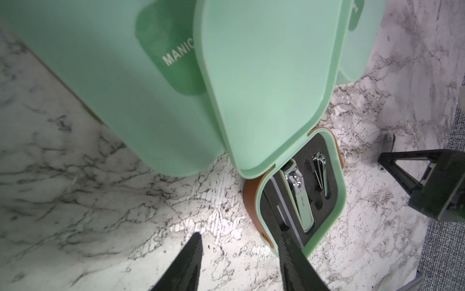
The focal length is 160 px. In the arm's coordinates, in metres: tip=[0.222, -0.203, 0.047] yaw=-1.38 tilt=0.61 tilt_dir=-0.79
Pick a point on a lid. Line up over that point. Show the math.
Lid: at (268, 47)
Where the gripper would land: (213, 211)
Gap right in the image ≈ 0.011 m
Gap up in the image ≈ 0.097 m
Image right, in the arm's axes = (cos(yaw), sin(yaw)) = (cos(-1.38), sin(-1.38)) = (0.190, -0.982)
Image up, in the arm's axes = (-sin(yaw), cos(yaw)) = (0.982, 0.190)
Move = gap right * image right + gap up * image up = 0.011 * (0.190, -0.982) + 0.097 * (0.982, 0.190) = (0.097, 0.008) m
New position = tip + move = (0.222, -0.203) + (0.097, 0.008) = (0.319, -0.195) m
Length of the move = sqrt(0.097^2 + 0.008^2) = 0.097 m
Already lined up (within 0.02 m)? 0.097 >= 0.02, so no
